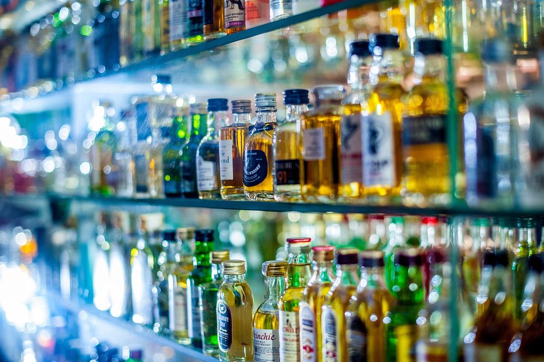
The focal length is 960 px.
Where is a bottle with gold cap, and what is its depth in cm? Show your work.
Pixel: (211, 303)
Endpoints: (206, 353), (217, 251)
Size in the image = √((217 − 206)² + (353 − 251)²) = 103 px
Actual size ≈ 9.8 cm
Distance from the camera = focal length × actual size / size in the image = 960 × 9.8 / 103 = 91.3 cm
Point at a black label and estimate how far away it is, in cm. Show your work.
Pixel: (224, 326)
Endpoints: (222, 300), (226, 351)
Size in the image = √((226 − 222)² + (351 − 300)²) = 51 px
Actual size ≈ 4.6 cm
Distance from the camera = focal length × actual size / size in the image = 960 × 4.6 / 51 = 86.6 cm
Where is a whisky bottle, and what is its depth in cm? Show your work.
Pixel: (384, 120)
Endpoints: (379, 200), (387, 34)
Size in the image = √((387 − 379)² + (200 − 34)²) = 166 px
Actual size ≈ 12.4 cm
Distance from the camera = focal length × actual size / size in the image = 960 × 12.4 / 166 = 71.7 cm
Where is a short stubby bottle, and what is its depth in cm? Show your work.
Pixel: (322, 145)
Endpoints: (316, 200), (327, 86)
Size in the image = √((327 − 316)² + (200 − 86)²) = 115 px
Actual size ≈ 9.1 cm
Distance from the camera = focal length × actual size / size in the image = 960 × 9.1 / 115 = 76.0 cm
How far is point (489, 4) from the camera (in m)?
0.830
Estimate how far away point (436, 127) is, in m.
0.669
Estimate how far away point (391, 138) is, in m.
0.700
